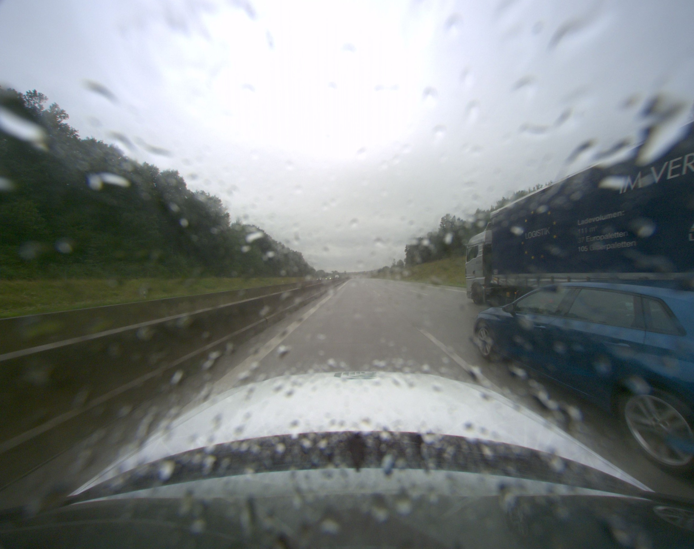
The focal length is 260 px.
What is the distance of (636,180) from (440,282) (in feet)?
108

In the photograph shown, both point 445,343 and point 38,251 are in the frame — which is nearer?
point 445,343

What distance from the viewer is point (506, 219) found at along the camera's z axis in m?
9.86

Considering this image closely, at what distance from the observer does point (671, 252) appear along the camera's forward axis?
4829 mm

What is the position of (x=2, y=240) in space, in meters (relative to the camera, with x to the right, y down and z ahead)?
(-41.03, -3.71, 30.51)

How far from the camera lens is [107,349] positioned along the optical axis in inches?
115

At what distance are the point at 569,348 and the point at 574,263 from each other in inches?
220

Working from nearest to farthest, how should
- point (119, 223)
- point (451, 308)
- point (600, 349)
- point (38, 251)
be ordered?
1. point (600, 349)
2. point (451, 308)
3. point (38, 251)
4. point (119, 223)

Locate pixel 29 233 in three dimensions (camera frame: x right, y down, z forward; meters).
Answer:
(-39.47, -4.78, 31.77)

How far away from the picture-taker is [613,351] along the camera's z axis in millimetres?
2316

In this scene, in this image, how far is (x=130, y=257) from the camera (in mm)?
46461

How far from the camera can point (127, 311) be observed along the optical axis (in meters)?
6.43

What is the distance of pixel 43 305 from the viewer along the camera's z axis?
2103cm

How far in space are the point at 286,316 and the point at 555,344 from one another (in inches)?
330

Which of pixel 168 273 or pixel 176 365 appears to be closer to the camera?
pixel 176 365

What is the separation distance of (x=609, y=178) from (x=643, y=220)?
1249mm

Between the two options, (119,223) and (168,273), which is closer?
(119,223)

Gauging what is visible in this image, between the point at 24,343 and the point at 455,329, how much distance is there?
879 centimetres

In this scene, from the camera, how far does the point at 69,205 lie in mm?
41923

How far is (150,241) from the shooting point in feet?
166

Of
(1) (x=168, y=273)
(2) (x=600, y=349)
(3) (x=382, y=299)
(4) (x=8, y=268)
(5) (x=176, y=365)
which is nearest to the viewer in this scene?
(2) (x=600, y=349)

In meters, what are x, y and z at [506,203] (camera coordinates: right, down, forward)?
(5.83, -2.60, 9.80)

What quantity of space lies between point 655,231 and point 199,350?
8.83 meters
